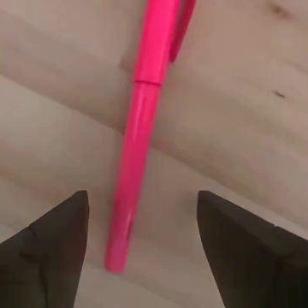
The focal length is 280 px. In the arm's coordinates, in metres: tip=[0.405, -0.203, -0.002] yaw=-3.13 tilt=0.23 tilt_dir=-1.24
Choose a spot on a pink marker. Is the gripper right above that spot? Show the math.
Pink marker: pixel (140, 128)
Going straight down, the gripper lands at: (144, 199)
Gap right in the image ≈ -0.003 m
Gap up in the image ≈ 0.030 m
Image right, in the arm's axes = (cos(yaw), sin(yaw)) = (cos(-3.13), sin(-3.13)) = (-1.000, -0.012)
Image up, in the arm's axes = (-sin(yaw), cos(yaw)) = (0.012, -1.000)
Move = gap right × image right + gap up × image up = -0.003 × (-1.000, -0.012) + 0.030 × (0.012, -1.000) = (0.003, -0.030) m
Target = tip + move = (0.405, -0.203) + (0.003, -0.030) = (0.408, -0.233) m
Distance to move = √(0.003² + (-0.030)²) = 0.030 m
Lined up (within 0.02 m)? 0.030 ≥ 0.02, so no
